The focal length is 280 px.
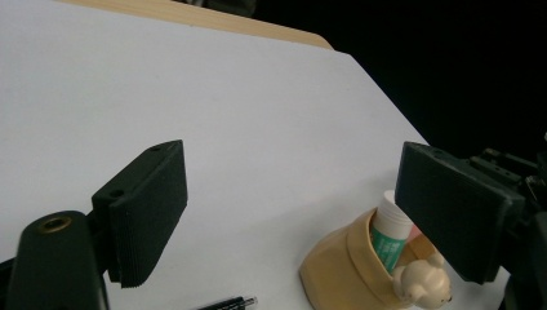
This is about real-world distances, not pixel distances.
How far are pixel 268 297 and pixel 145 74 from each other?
24.5 cm

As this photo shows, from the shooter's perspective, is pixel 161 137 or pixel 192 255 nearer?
pixel 192 255

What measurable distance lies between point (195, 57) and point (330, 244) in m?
0.274

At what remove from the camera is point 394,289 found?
6.81 inches

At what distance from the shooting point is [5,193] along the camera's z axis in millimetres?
171

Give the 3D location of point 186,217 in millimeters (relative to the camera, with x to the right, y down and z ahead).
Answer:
(-68, 49, 219)

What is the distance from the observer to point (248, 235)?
23.6 cm

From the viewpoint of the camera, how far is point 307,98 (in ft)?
1.395

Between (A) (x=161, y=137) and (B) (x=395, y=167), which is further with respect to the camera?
(B) (x=395, y=167)

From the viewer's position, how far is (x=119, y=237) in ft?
0.217

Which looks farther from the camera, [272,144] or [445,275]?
[272,144]

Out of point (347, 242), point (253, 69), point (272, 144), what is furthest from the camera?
point (253, 69)

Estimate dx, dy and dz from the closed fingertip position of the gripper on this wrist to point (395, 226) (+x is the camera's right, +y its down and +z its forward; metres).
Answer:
(0.074, 0.042, 0.079)

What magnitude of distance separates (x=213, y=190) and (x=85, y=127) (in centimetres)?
11.4

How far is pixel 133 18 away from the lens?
0.337m

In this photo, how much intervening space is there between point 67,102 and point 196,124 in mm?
107

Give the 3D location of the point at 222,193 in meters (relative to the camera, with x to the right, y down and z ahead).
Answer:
(-0.045, 0.033, 0.249)

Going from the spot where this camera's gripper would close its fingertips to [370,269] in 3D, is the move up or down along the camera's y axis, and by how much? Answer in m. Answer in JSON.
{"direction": "down", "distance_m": 0.067}

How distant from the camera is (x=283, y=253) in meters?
0.242

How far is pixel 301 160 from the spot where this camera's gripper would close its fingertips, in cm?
21.7

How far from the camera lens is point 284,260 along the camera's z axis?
23.9cm

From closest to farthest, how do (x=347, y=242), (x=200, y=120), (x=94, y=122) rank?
(x=347, y=242) → (x=94, y=122) → (x=200, y=120)

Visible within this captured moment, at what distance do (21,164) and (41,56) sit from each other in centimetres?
11.4

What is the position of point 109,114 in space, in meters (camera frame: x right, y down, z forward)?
(-0.142, -0.035, 0.240)

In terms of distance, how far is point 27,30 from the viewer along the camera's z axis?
0.251 meters

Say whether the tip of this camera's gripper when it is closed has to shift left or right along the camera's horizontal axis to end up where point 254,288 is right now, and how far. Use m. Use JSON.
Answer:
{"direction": "left", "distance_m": 0.024}

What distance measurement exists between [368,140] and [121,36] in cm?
36.1
